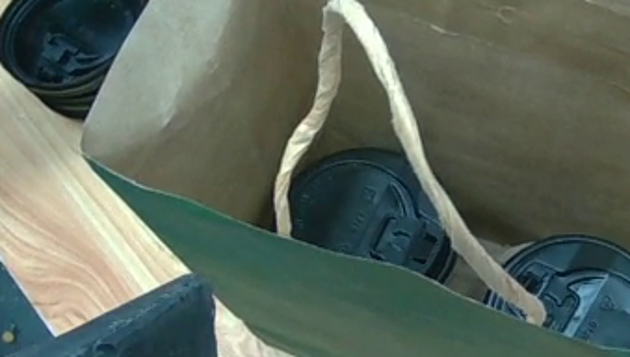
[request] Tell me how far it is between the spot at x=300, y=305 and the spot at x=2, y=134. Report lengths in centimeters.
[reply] 32.8 cm
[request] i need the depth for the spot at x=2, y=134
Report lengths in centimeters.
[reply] 57.1 cm
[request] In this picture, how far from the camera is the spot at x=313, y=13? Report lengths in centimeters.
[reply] 32.8 cm
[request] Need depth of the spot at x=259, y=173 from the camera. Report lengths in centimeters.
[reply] 36.2 cm
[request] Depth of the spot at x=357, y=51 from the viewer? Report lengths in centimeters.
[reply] 34.3 cm
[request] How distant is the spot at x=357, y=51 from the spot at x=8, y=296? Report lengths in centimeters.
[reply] 30.4 cm
